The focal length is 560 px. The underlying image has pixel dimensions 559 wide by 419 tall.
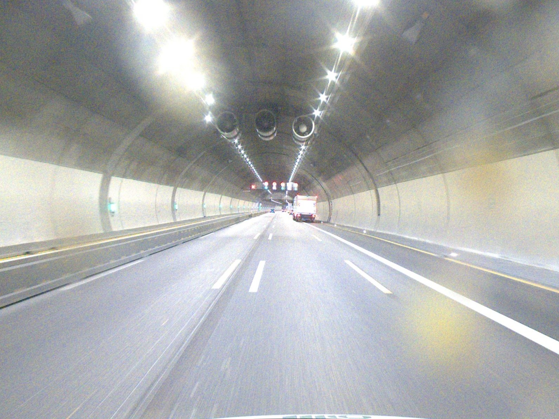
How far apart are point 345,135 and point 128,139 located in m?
14.7

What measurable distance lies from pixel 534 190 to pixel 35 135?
17032mm

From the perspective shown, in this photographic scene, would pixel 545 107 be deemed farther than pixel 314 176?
No

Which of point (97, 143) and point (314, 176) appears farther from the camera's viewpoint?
point (314, 176)

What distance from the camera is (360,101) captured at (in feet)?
90.5

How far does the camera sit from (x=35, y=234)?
2197 cm

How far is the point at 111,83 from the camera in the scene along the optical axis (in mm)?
22812

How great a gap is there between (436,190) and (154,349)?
848 inches

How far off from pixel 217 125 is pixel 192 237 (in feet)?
39.9

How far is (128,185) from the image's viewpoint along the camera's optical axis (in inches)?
1398

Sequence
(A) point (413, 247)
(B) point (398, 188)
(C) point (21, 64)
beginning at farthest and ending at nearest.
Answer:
(B) point (398, 188) > (A) point (413, 247) > (C) point (21, 64)

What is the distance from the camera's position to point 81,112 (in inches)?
904

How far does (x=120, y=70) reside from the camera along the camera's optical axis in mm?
22334

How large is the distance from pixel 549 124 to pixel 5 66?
1495 centimetres

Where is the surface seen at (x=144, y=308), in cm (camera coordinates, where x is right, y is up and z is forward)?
(-202, -143, 856)

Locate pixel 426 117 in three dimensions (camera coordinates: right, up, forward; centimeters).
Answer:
(580, 346, 2205)

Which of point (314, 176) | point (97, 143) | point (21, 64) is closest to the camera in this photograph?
point (21, 64)

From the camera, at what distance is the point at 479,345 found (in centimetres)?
641

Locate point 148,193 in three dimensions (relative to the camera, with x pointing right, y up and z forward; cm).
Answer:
(-947, 109, 4109)

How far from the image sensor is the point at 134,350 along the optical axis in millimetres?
5985

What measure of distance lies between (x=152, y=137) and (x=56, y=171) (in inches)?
425

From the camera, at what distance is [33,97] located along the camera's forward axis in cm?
1904

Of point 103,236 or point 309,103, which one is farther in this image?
point 309,103
